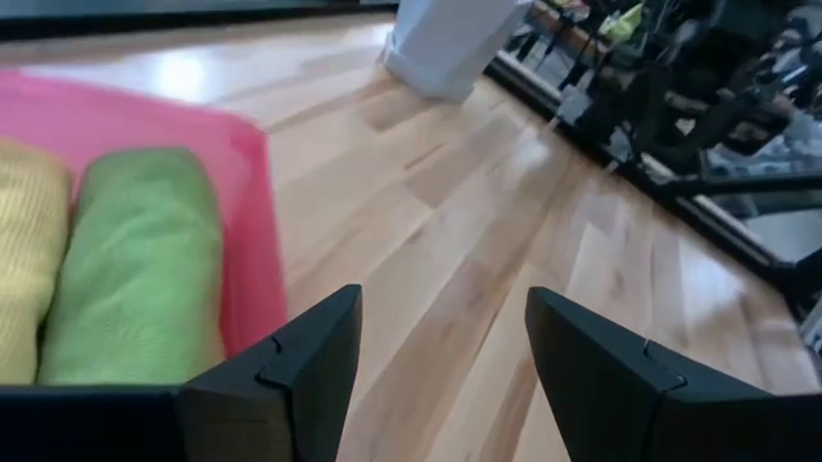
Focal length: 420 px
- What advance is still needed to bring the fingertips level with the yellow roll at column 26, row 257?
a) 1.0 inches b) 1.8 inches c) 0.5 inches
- b) 1.8 inches
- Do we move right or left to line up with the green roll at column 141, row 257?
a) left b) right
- a) left
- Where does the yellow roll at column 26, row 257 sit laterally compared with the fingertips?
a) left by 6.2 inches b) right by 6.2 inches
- a) left by 6.2 inches
